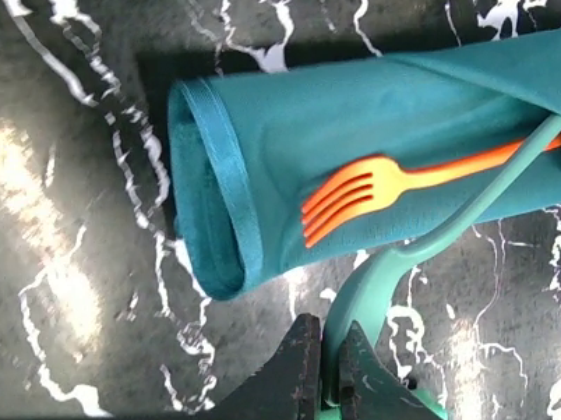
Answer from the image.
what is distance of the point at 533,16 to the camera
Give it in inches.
8.8 in

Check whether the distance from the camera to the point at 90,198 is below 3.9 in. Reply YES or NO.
NO

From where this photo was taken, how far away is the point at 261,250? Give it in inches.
7.7 in

